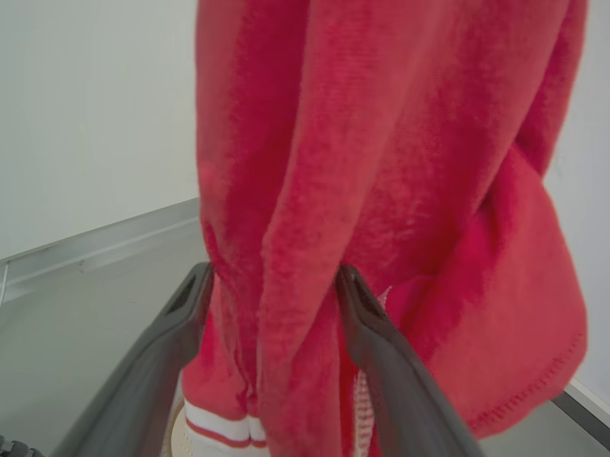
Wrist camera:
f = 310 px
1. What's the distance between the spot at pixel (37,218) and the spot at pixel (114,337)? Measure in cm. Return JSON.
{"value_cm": 27.2}
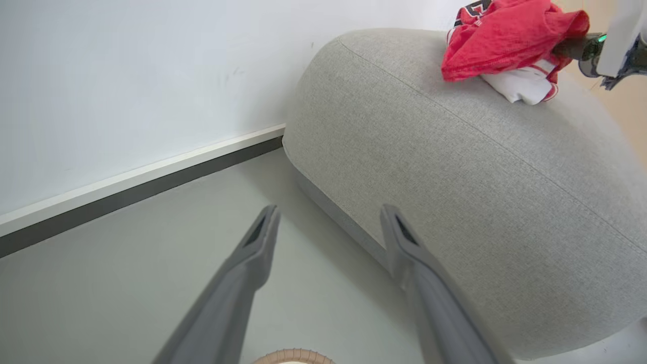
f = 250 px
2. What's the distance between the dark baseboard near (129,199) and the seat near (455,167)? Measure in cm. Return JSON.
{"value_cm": 51.9}
